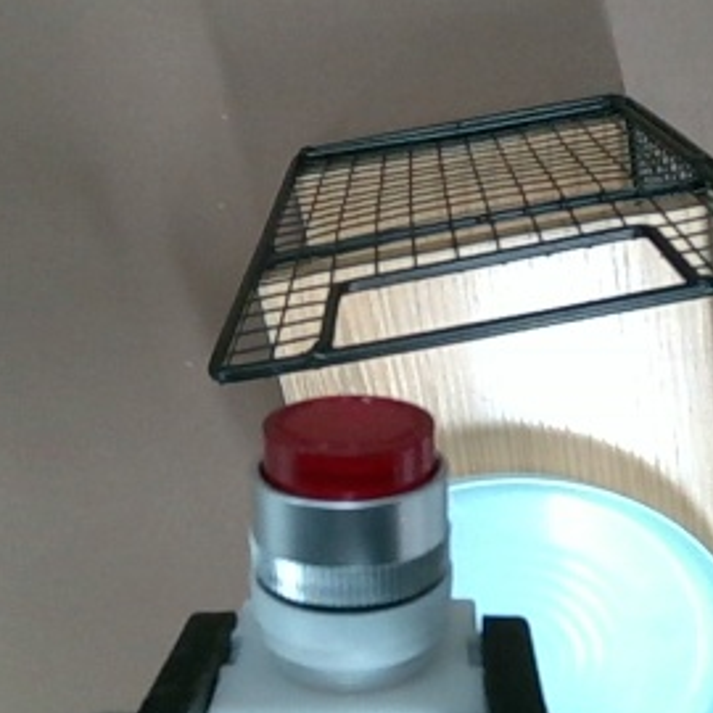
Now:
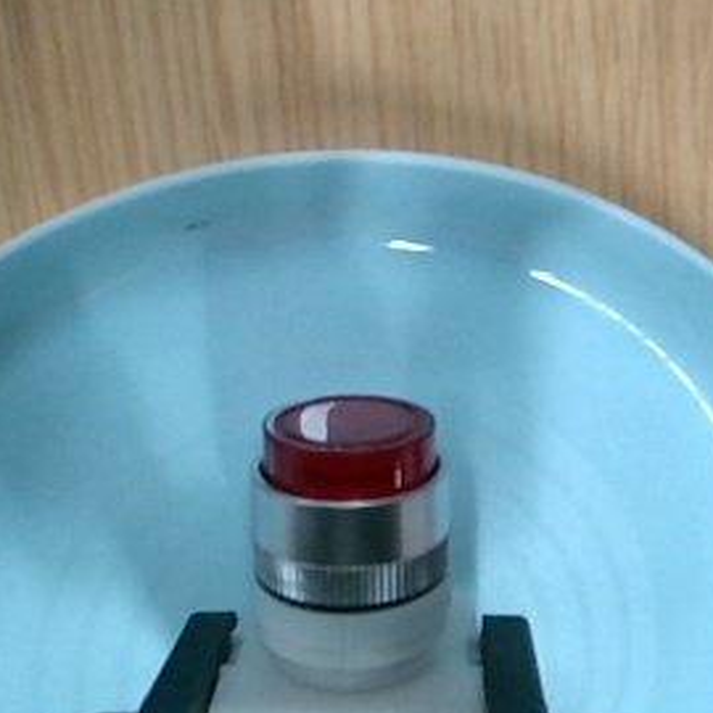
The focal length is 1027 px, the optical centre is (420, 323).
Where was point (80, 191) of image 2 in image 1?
hidden
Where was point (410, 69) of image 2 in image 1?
[519, 420]
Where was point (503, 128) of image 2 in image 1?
[561, 439]
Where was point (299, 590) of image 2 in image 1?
moved
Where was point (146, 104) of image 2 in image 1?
hidden
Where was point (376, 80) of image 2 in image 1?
[505, 425]
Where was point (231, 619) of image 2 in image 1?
on the gripper
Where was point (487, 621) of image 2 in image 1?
on the gripper
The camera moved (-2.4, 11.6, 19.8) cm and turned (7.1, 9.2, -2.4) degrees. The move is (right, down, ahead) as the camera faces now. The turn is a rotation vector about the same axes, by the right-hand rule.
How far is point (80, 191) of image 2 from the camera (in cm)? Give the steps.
Same point in image 1: hidden, so can't triangulate
Depth by eye ~ 15.1 cm
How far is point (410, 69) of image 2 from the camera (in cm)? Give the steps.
Same point in image 1: (519, 420)
Lens distortion: small
Without the rotation = (519, 420) rotated by (-7.1, -9.2, 2.4) degrees = (347, 551)
Disparity in y = 551 - 69 = 482 px
Pixels from centre = 551 - 323 = 228 px
Depth = (focal length * move down - pixels from centre * move ahead) / disparity = (1027 * 11.6 - 228 * 19.8) / 482 = (11913.2 - 4514.4) / 482 = 7398.8 / 482 = 15.4 cm
